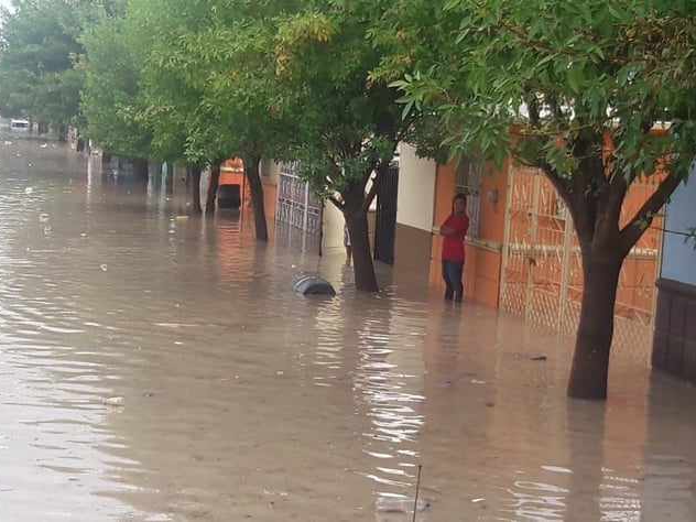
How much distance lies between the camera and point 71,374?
1090 cm

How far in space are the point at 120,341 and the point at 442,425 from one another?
456 centimetres

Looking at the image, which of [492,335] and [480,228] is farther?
[480,228]

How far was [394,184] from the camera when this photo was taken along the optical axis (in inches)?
920

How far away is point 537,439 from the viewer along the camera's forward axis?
9195 millimetres

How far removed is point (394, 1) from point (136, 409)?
5820 mm

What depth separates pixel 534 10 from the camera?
21.6 ft

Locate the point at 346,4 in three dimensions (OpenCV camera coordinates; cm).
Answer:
(-2, -297, 1365)

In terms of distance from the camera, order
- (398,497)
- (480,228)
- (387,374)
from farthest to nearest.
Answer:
1. (480,228)
2. (387,374)
3. (398,497)

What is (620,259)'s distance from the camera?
10.0 metres

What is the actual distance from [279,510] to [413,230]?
13.5 meters

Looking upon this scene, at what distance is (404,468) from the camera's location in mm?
8182

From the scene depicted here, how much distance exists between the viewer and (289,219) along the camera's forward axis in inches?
1204

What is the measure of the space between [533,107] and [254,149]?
10282mm

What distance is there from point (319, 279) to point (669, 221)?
660 cm

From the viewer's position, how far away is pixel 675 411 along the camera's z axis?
10413mm

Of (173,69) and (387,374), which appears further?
(173,69)

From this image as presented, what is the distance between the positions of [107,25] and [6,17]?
3039cm

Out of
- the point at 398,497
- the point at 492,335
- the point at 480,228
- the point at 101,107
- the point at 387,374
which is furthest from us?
the point at 101,107

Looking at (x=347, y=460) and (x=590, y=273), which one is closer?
(x=347, y=460)

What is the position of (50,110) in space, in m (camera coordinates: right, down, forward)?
(-14.15, -7.14, 56.06)

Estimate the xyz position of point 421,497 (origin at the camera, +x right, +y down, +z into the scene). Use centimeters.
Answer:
(47, 152, 754)

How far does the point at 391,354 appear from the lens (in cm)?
1288
